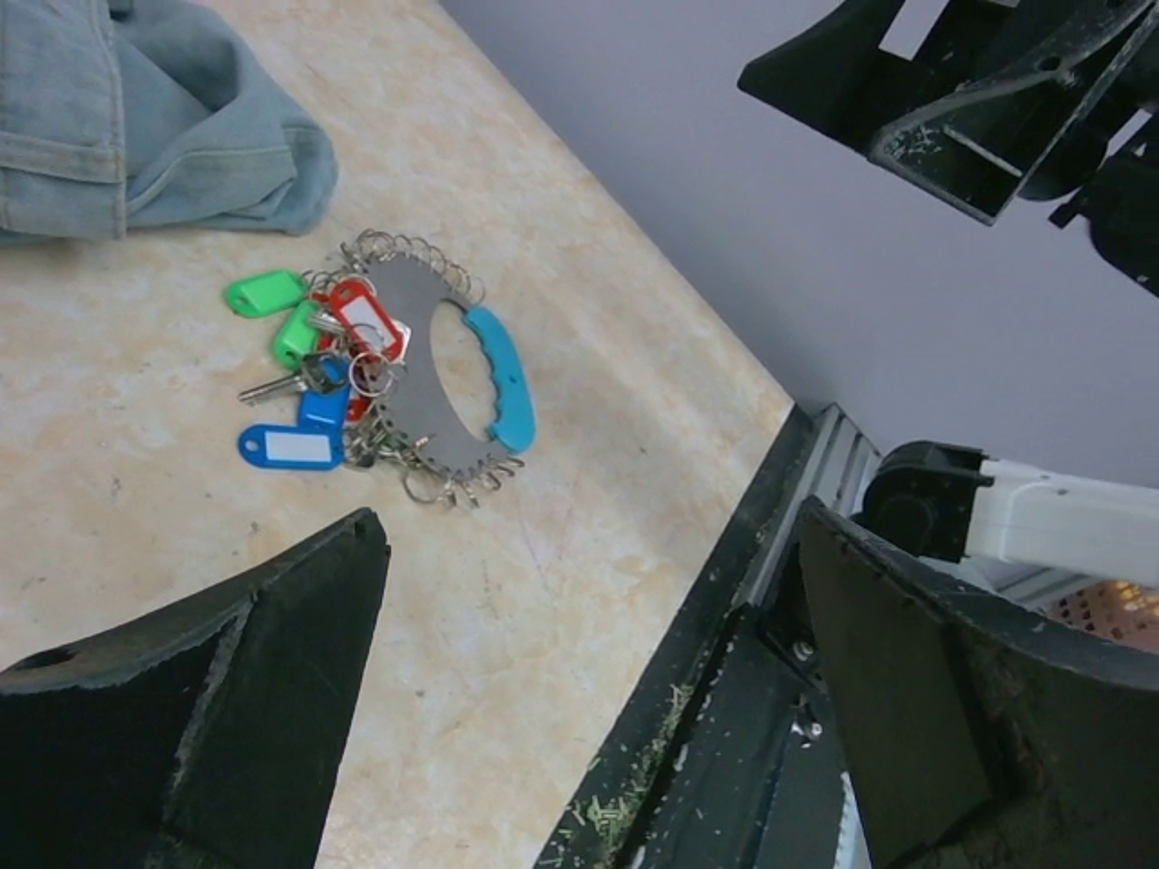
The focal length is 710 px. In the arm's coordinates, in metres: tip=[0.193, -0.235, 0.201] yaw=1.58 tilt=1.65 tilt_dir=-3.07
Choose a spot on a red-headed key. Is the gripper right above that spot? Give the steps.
Red-headed key: pixel (359, 312)
Where the gripper would land: (296, 787)
Offset right in the picture ≈ -0.047 m, after correcting for the viewing angle (in raw pixels, the point is right of the landing spot)
Offset up in the picture ≈ 0.221 m
Picture right, in the arm's axes = (cos(yaw), sin(yaw)) = (cos(1.58), sin(1.58)) = (-0.009, 1.000)
Picture up, in the arm's axes = (-sin(yaw), cos(yaw)) = (-1.000, -0.009)
Move = offset right × picture right + offset up × picture up = -0.047 × (-0.009, 1.000) + 0.221 × (-1.000, -0.009) = (-0.221, -0.049) m
Goal = tip + move = (0.193, -0.235) + (-0.221, -0.049) = (-0.028, -0.284) m
Distance to move = √((-0.221)² + (-0.049)²) = 0.226 m
Lined up (within 0.02 m)? 0.226 ≥ 0.02, so no
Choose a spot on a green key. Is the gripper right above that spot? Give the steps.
Green key: pixel (267, 294)
Where the gripper would land: (296, 787)
Offset right in the picture ≈ -0.092 m
Offset up in the picture ≈ 0.224 m
Picture right, in the arm's axes = (cos(yaw), sin(yaw)) = (cos(1.58), sin(1.58)) = (-0.009, 1.000)
Picture up, in the arm's axes = (-sin(yaw), cos(yaw)) = (-1.000, -0.009)
Move = offset right × picture right + offset up × picture up = -0.092 × (-0.009, 1.000) + 0.224 × (-1.000, -0.009) = (-0.223, -0.094) m
Goal = tip + move = (0.193, -0.235) + (-0.223, -0.094) = (-0.030, -0.329) m
Distance to move = √((-0.223)² + (-0.094)²) = 0.242 m
Lined up (within 0.02 m)? 0.242 ≥ 0.02, so no
